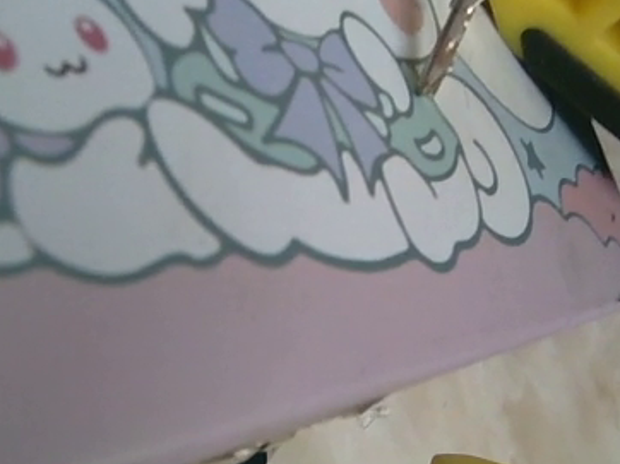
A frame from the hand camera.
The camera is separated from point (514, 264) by 7.6 cm.
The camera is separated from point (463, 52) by 8.6 cm.
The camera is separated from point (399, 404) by 18.0 cm.
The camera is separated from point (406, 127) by 6.7 cm.
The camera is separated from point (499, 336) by 6.8 cm.
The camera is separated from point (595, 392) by 28.7 cm.
